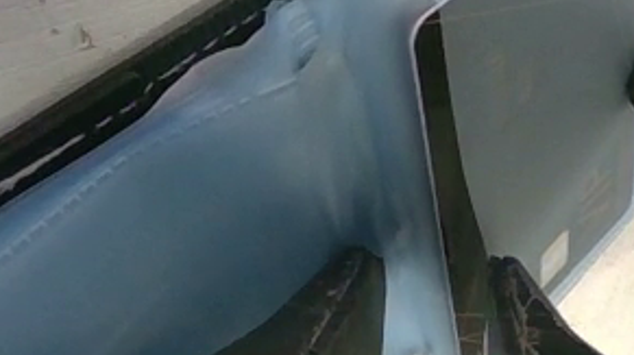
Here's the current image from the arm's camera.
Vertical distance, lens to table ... 4 inches
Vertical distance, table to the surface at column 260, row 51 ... 0 inches
